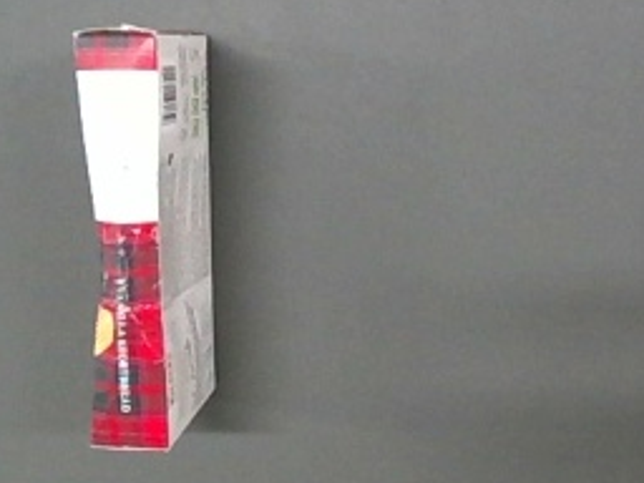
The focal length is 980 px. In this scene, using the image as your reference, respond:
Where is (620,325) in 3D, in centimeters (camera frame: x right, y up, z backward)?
(17.0, -4.8, -54.1)

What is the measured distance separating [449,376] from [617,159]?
0.511 feet

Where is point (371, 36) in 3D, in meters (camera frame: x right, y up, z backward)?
(0.028, 0.110, -0.527)

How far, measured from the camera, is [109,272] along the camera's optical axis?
0.485 m

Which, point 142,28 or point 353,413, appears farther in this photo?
point 353,413

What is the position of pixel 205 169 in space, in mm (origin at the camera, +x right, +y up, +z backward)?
(-61, 38, -535)

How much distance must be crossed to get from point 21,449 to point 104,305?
153mm

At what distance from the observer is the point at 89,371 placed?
60.8 cm

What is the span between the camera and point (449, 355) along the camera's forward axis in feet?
1.826

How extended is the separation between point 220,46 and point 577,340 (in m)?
0.257

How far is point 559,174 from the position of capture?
1.736 ft

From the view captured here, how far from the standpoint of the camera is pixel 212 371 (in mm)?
562

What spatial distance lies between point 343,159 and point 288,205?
1.59 inches

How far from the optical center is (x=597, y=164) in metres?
0.526

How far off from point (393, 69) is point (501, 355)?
173 mm

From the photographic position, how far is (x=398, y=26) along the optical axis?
20.64 inches

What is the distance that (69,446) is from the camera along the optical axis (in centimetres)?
59.9

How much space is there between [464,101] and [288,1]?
10.9 centimetres

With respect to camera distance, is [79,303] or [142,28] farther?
[79,303]

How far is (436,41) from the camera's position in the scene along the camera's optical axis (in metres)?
0.524

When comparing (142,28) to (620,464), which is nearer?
(142,28)
